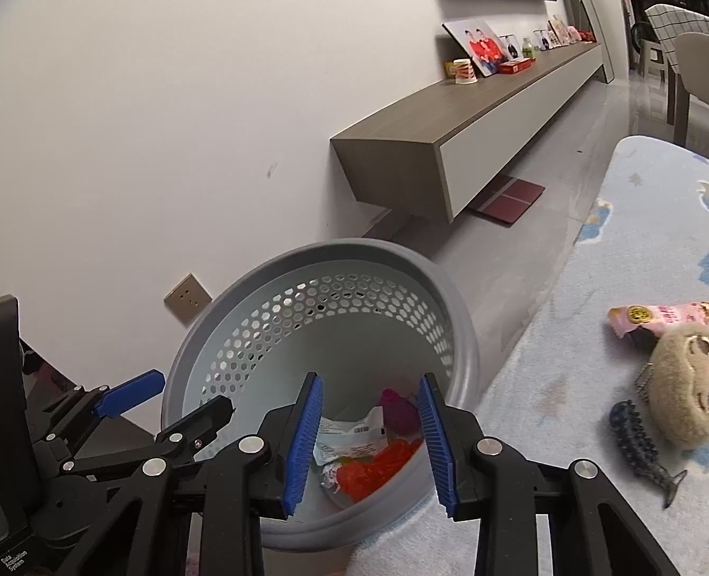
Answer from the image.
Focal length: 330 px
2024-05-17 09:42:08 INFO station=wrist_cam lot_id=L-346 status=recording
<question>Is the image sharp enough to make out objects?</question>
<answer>Yes, the main objects are reasonably clear, though small background details are soft.</answer>
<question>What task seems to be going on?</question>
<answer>Probably putting items into a bin</answer>
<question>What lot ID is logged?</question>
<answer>The logged lot ID is L-346.</answer>
<question>7.3 inches — is the grey perforated trash basket at x=316, y=288 closer than that to the camera? Write 1 for yes and 0 for no.</question>
<answer>0</answer>
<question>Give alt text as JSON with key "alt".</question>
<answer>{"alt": "Black gripper with blue finger pads over a round perforated bin, beside a pale patterned surface and a long wall-mounted cabinet"}</answer>
